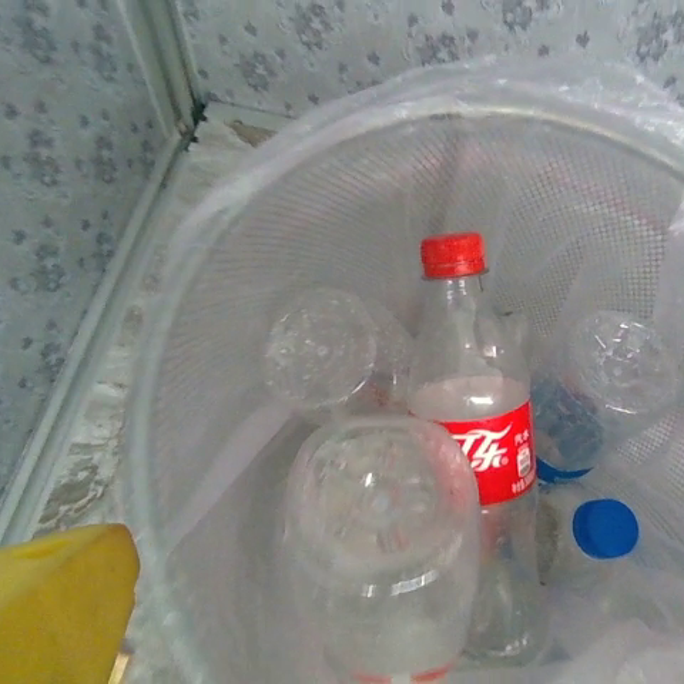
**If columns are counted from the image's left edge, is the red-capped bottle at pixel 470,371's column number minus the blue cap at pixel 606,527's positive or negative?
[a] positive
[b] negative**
b

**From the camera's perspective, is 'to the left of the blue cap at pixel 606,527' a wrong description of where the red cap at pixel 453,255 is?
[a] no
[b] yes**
a

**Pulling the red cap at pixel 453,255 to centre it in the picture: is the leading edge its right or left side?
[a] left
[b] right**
a

